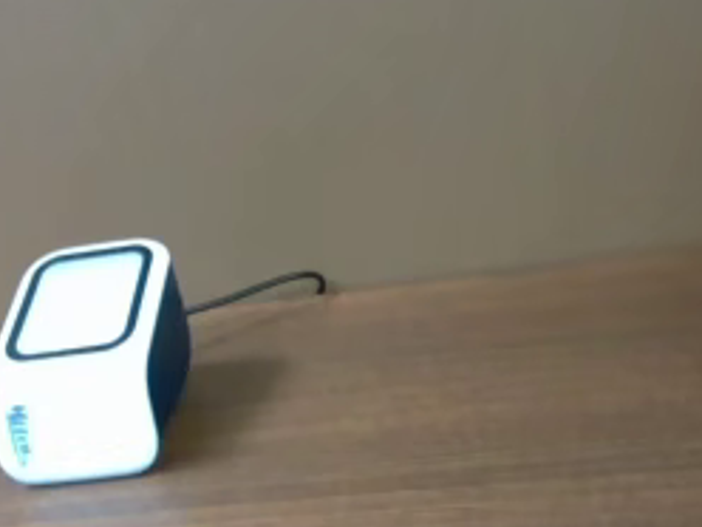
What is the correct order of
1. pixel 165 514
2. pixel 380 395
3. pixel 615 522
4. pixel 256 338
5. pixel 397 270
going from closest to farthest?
pixel 615 522
pixel 165 514
pixel 380 395
pixel 256 338
pixel 397 270

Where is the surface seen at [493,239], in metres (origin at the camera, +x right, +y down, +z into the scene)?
(0.098, -0.016, 0.620)

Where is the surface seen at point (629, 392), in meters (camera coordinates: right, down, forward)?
(0.143, 0.066, 0.458)

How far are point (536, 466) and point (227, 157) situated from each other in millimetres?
308

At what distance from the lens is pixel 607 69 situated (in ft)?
1.859

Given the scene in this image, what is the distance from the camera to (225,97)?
23.70 inches

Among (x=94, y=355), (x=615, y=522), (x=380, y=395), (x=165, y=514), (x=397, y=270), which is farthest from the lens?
(x=397, y=270)

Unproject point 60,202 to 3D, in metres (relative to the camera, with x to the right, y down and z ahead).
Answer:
(-0.197, -0.041, 0.645)

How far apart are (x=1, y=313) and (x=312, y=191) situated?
0.833 ft

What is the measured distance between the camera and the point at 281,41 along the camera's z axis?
58.3cm

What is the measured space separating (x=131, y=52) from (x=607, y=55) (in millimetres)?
298

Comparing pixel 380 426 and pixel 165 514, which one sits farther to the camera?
pixel 380 426

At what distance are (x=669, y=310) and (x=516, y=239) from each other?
0.409ft

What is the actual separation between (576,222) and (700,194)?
82 mm

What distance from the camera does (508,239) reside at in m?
0.619

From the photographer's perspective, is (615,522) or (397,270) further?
(397,270)

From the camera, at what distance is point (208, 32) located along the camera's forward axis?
0.587m

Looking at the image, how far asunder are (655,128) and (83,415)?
0.382m

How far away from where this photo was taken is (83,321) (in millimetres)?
492

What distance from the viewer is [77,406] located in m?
0.464

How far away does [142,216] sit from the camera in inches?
25.32

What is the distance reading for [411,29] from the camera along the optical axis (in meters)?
0.571
